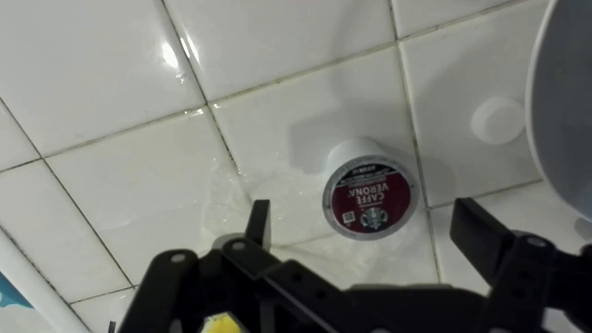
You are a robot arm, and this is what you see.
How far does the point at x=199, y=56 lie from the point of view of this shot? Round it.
18 cm
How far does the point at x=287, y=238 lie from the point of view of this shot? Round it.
24 cm
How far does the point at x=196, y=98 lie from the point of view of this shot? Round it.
19 cm
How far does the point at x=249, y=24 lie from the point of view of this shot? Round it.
18 cm
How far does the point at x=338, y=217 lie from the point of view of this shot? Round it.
18 cm
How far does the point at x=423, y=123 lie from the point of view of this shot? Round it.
20 cm
